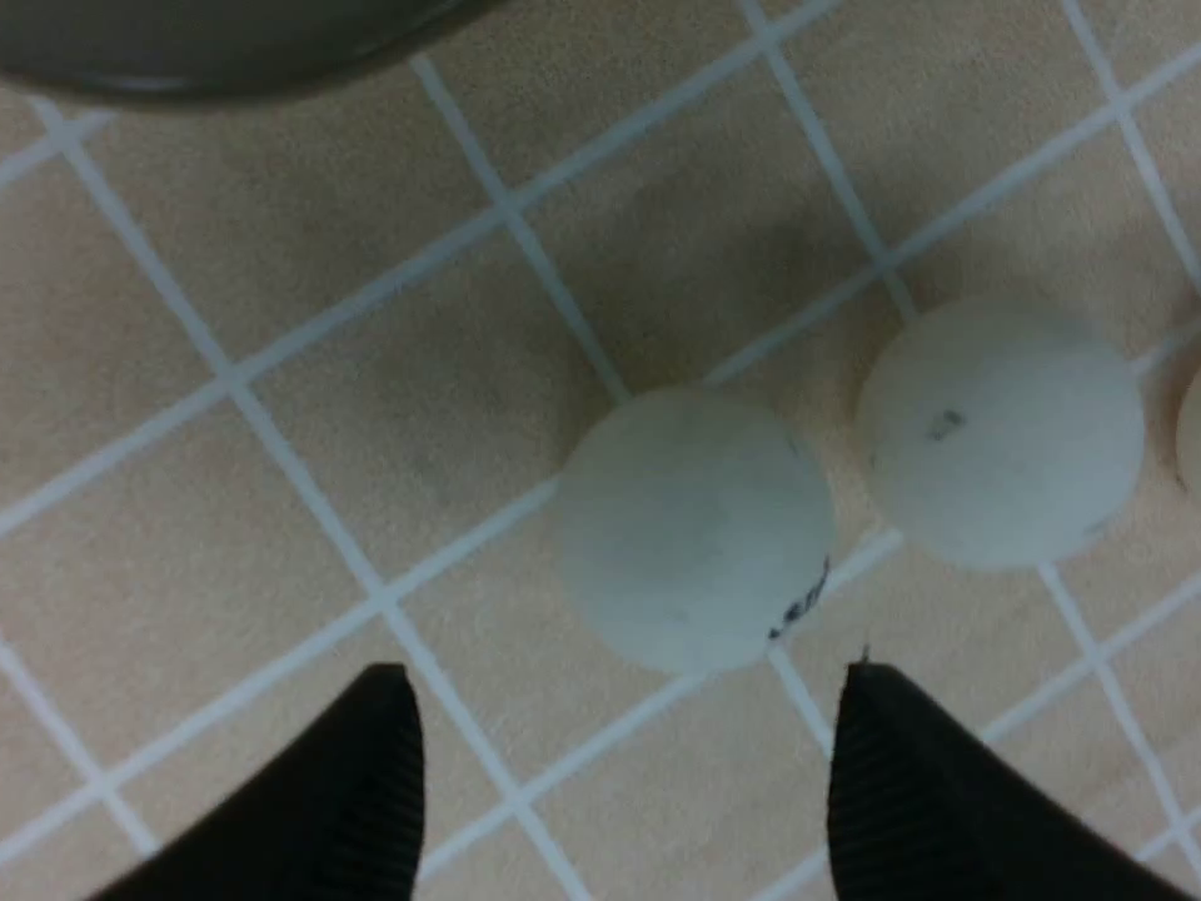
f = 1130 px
would the ball near x=694, y=496 be more than 3 in across
Write 1 for yes and 0 for no.

0

If I'm looking through this camera, how far away is the ball near x=694, y=496, in inches?

5.6

